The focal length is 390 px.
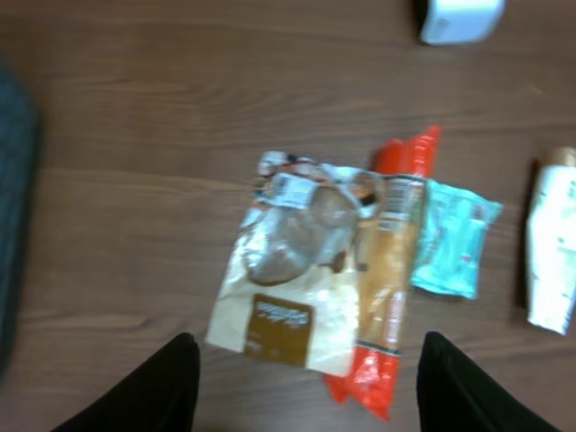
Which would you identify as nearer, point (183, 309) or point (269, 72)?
point (183, 309)

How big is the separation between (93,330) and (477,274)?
436mm

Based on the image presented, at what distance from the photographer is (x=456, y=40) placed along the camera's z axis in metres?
0.51

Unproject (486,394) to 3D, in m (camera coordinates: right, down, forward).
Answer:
(0.033, 0.030, 0.063)

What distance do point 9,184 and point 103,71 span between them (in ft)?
0.61

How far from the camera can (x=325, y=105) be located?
0.49 metres

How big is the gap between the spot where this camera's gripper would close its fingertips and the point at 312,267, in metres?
0.31

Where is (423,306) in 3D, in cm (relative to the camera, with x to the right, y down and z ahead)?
(15.5, 10.4, 44.0)

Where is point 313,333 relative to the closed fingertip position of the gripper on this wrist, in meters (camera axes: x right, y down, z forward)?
(0.023, 0.082, 0.291)

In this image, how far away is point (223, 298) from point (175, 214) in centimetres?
11.2

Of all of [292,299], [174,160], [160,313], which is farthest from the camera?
[174,160]

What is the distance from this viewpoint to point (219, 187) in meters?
0.46

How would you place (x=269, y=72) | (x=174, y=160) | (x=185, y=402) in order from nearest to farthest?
(x=185, y=402)
(x=174, y=160)
(x=269, y=72)

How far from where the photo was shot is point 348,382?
1.233 feet

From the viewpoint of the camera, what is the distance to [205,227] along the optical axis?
45.1 cm

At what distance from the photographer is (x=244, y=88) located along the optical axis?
492 mm

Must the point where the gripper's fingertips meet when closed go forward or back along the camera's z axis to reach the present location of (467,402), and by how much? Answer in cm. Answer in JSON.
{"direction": "back", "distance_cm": 3.2}

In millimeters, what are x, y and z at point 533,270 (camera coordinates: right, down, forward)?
(275, 61, 423)

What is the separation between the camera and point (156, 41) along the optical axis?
502mm

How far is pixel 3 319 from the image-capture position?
0.38 metres

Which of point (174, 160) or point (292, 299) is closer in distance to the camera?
point (292, 299)

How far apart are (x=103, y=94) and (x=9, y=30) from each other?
150 millimetres

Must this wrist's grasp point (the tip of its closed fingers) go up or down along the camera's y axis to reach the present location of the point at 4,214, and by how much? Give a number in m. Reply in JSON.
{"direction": "up", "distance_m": 0.036}

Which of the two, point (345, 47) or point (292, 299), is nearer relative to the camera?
point (292, 299)

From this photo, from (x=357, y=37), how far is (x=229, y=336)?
0.41 meters

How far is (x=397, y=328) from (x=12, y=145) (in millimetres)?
420

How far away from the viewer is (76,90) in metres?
0.48
